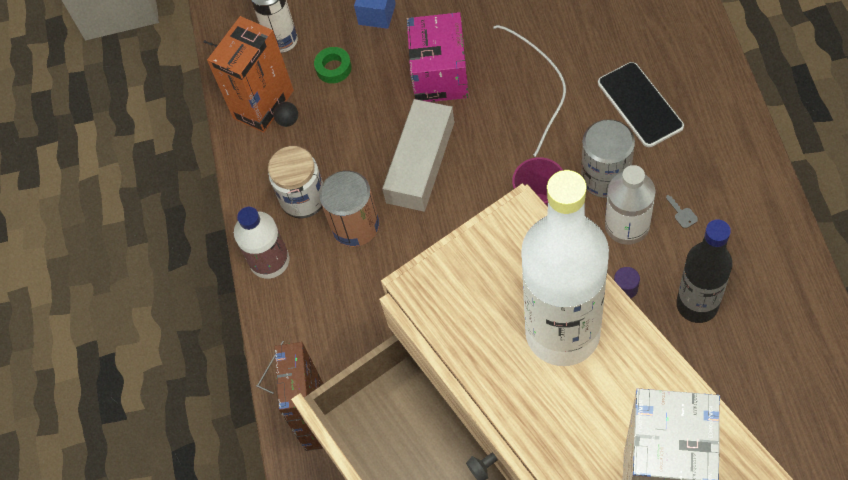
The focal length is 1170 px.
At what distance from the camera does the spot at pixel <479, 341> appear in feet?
3.9 feet
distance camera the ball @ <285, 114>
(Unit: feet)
6.0 feet
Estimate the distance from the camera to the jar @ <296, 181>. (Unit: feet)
5.6 feet
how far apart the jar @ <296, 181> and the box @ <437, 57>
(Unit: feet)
1.0 feet
